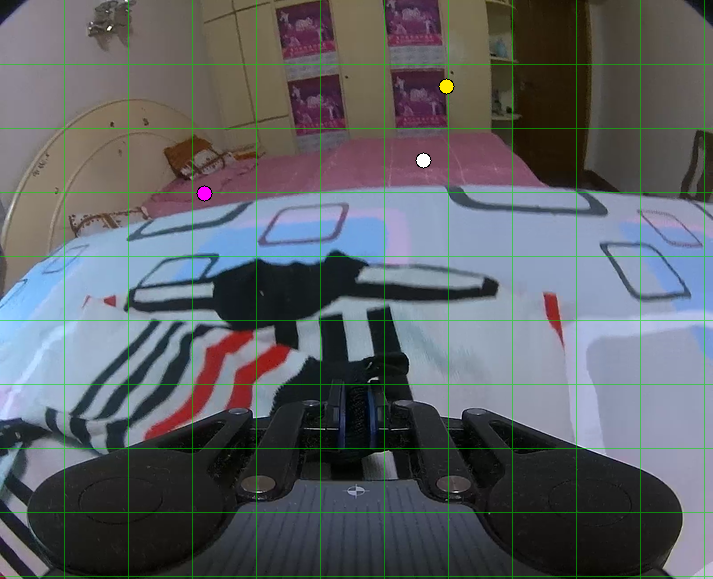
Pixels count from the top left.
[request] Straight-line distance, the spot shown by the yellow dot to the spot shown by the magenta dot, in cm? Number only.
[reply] 178.2
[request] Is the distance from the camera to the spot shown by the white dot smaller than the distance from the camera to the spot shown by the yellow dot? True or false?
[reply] true
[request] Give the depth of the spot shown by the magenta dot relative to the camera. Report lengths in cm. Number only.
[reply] 146.7
